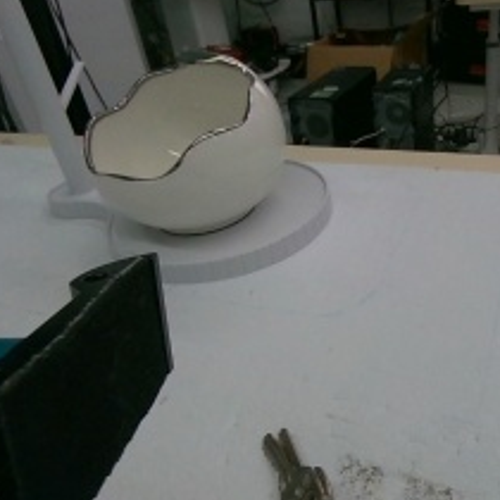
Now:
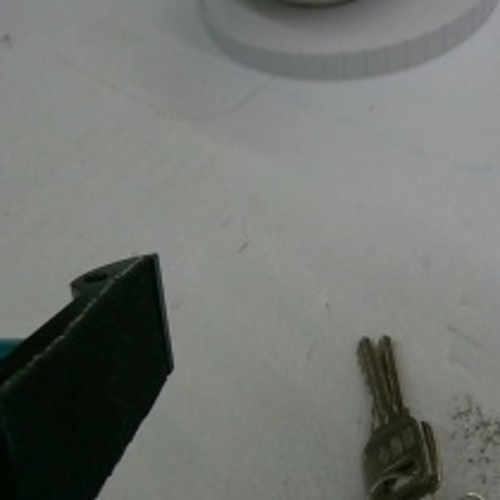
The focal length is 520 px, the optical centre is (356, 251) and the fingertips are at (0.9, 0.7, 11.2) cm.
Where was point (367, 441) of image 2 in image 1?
out of view
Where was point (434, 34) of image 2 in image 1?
[290, 237]
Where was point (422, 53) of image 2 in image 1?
[284, 251]
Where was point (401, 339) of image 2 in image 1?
[294, 431]
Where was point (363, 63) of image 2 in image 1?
[241, 263]
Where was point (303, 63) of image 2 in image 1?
[196, 270]
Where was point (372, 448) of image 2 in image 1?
out of view
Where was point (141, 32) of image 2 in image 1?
[61, 273]
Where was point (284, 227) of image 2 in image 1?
[195, 379]
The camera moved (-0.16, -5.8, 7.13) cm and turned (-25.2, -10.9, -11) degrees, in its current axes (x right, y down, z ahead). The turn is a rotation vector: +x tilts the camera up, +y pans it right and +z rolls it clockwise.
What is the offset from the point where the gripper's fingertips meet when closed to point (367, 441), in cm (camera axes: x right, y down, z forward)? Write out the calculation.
In image 1: out of view, so can't triangulate
Estimated depth ≈ 15.8 cm
Right of the camera = (x - centre x) * depth / focal length = (367 - 356) * 15.8 / 520 = 0.3 cm
Down from the camera = (y - centre y) * depth / focal length = (441 - 251) * 15.8 / 520 = 5.8 cm
Offset = (right, down, depth) - fingertips = (0.3, 5.8, 15.8) - (0.9, 0.7, 11.2) = (-0.6, 5.1, 4.6) cm
Is that point where the fingertips would close? no
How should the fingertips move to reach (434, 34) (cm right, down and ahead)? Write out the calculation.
In image 1: (290, 237)
Lens distortion: small
Corrected for the turn = (290, 237) rotated by (25.2, 10.9, 11) degrees = (417, -14)
Disparity in y = -14 - 34 = -48 px
Pixels from centre = -14 - 251 = -265 px
Depth = (focal length * move down - pixels from centre * move ahead) / disparity = (520 * (-5.8) - (-265) * 7.13) / (-48) = (-3016 - (-1889.45)) / (-48) = -1126.55 / (-48) = 23.5 cm
Right of the camera = (x - centre x) * depth / focal length = (434 - 356) * 23.5 / 520 = 3.5 cm
Down from the camera = (y - centre y) * depth / focal length = (34 - 251) * 23.5 / 520 = -9.8 cm
Offset = (right, down, depth) - fingertips = (3.5, -9.8, 23.5) - (0.9, 0.7, 11.2) = (2.6, -10.5, 12.3) cm
Is that point where the fingertips would close? no
